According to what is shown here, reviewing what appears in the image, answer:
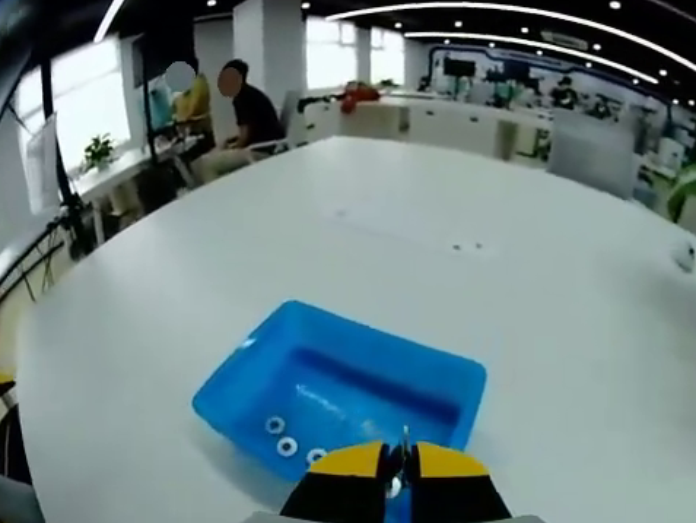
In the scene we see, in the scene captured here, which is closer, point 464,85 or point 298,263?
point 298,263

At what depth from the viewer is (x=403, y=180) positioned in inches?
25.15

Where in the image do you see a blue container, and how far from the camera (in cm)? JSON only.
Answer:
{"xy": [342, 395], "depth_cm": 22.8}

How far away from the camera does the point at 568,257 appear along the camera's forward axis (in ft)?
1.207

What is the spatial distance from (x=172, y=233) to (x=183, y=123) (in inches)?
56.36

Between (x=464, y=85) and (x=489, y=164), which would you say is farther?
(x=464, y=85)

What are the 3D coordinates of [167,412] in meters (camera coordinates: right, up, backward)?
(-0.170, -0.128, -0.220)

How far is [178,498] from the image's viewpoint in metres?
0.154

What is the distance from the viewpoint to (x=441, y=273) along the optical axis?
1.160 ft

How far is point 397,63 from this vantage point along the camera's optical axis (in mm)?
5354

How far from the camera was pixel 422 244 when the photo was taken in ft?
1.353

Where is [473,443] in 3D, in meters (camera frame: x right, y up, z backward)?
(0.088, -0.132, -0.182)

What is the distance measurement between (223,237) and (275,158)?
49.3 centimetres

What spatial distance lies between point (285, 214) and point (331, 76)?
218.00 inches

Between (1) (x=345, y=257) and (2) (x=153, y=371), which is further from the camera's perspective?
(1) (x=345, y=257)

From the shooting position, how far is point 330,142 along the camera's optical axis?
1.020m

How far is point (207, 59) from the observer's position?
3.485 m

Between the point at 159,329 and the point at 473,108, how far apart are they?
272.2 centimetres
